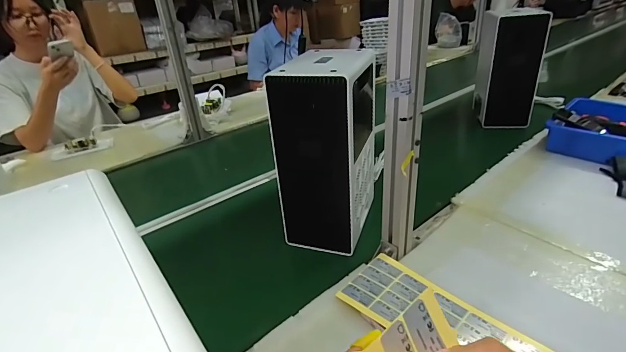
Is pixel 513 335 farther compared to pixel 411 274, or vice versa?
pixel 411 274

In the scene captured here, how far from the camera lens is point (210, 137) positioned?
128.5 cm

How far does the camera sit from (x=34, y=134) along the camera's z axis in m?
1.247

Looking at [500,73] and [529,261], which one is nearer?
[529,261]

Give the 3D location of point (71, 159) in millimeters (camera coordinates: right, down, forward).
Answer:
(-854, -59, 1235)

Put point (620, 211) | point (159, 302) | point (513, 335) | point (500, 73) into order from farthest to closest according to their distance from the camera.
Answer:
point (500, 73) > point (620, 211) > point (513, 335) > point (159, 302)

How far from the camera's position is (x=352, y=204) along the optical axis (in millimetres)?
622

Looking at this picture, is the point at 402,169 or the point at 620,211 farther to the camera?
the point at 620,211

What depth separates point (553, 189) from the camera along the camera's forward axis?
78.0cm

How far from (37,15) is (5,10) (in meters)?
0.085

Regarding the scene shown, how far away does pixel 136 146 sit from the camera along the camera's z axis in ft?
4.237

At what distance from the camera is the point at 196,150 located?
1269mm

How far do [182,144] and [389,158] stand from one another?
890 millimetres

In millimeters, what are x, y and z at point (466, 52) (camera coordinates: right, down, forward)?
(1048, -841, 2372)

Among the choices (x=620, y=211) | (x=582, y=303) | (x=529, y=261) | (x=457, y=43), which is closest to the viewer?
(x=582, y=303)

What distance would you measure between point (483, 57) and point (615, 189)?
1.973 ft

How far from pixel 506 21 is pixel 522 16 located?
0.042 m

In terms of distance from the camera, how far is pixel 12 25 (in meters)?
1.199

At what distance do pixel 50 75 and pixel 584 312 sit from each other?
1.534 metres

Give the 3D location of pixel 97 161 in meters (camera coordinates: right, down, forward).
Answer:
(-0.762, -0.053, 1.233)

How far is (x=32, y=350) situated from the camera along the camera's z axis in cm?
23.1

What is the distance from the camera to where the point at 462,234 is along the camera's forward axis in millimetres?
678

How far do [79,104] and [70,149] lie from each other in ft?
0.981
